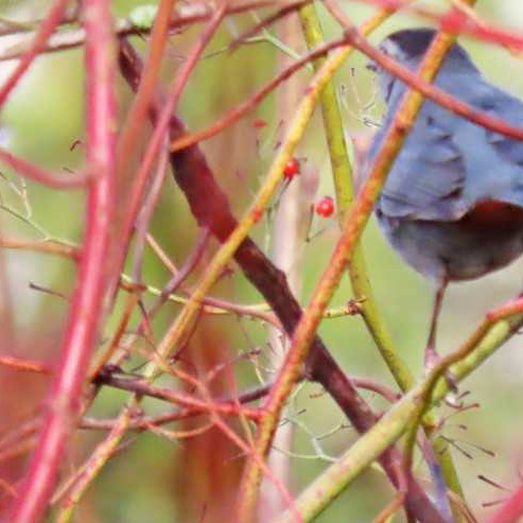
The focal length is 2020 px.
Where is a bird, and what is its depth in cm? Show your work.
Location: (470, 177)
Opposite edges: (397, 32), (511, 261)
Size in pixels = √((511 − 397)² + (261 − 32)²) = 256 px
Actual size ≈ 9.3 cm
Distance from the camera = focal length × actual size ÷ size in pixels = 2020 × 9.3 ÷ 256 = 73.4 cm
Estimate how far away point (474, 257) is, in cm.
74.7
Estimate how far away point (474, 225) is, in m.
0.733
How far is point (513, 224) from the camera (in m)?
0.724
